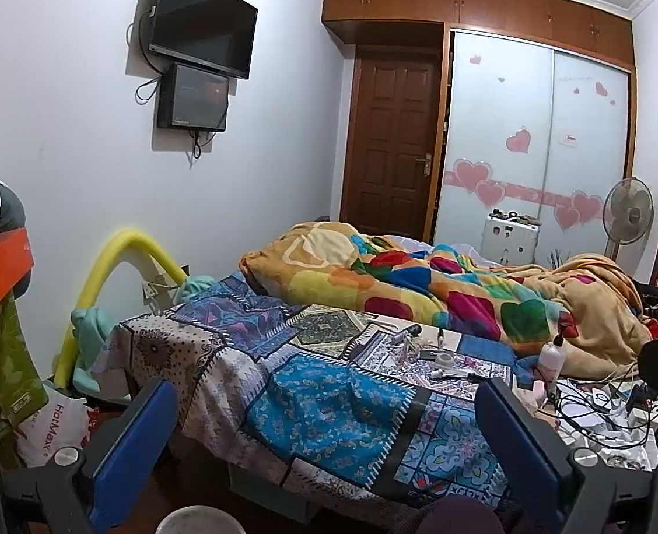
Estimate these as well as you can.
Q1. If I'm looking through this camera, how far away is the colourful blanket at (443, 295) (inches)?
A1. 38.4 inches from the camera.

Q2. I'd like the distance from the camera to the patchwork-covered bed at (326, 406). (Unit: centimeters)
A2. 60.4 centimeters or so.

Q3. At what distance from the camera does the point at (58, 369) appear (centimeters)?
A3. Depth: 99.4 centimeters.

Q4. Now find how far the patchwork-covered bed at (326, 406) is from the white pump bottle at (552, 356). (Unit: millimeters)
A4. I get 577 millimeters.

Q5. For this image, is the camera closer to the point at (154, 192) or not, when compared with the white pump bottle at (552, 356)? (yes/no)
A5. no

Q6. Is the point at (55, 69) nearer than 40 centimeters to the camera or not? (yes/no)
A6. no

